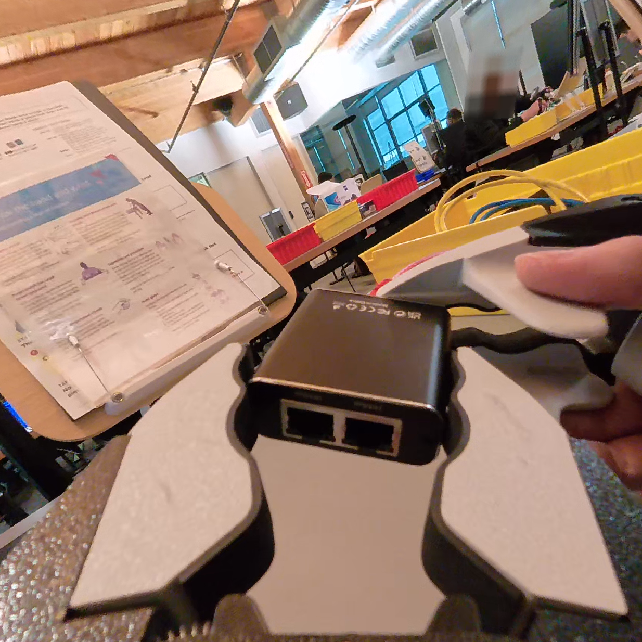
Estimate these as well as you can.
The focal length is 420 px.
Nearer to camera: the spot at [43, 583], or the spot at [212, 423]? Answer in a sentence.
=> That's the spot at [43, 583].
Nearer to camera: the spot at [384, 368], or the spot at [535, 447]? Answer in a sentence.
=> That's the spot at [535, 447].
Nearer to camera: the spot at [29, 340], or the spot at [568, 614]? Answer in a sentence.
=> That's the spot at [568, 614].
20 cm — is the spot at [41, 253] closer than that to the camera? True or false?
=> false
